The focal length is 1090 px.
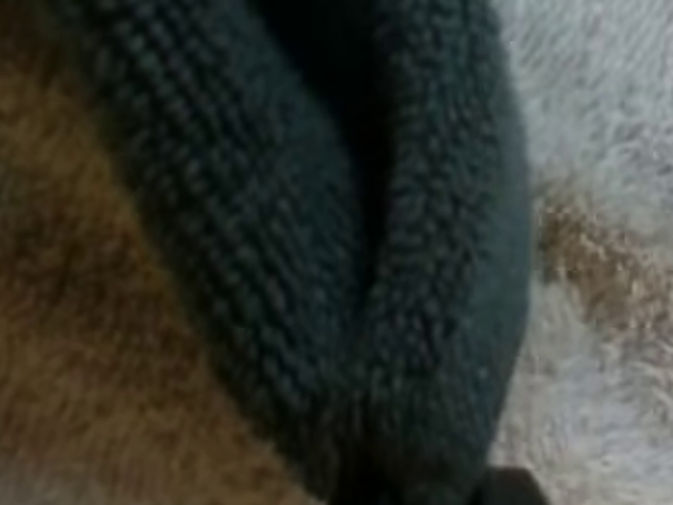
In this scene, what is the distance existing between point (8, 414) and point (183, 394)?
2.6 centimetres

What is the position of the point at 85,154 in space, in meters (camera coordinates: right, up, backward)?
(-0.037, 0.014, -0.161)

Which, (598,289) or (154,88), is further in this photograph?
(598,289)

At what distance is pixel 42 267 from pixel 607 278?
0.316ft

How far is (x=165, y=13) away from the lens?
13.3 centimetres

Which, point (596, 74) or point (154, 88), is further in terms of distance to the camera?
point (596, 74)

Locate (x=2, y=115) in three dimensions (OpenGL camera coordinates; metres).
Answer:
(-0.047, 0.019, -0.156)

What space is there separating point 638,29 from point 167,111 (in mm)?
89

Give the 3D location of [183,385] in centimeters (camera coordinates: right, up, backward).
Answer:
(-2.4, -2.1, -17.5)

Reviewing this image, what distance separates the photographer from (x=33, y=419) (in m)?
0.17

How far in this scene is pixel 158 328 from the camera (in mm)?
172

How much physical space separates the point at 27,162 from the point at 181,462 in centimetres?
5.5

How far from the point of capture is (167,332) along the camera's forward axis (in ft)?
0.56

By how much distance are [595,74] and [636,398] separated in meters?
0.06

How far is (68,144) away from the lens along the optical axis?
0.16 meters

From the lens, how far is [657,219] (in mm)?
193

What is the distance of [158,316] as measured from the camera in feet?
0.56

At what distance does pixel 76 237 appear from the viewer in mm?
164

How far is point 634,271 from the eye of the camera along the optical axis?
0.639ft

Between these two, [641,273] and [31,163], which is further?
[641,273]
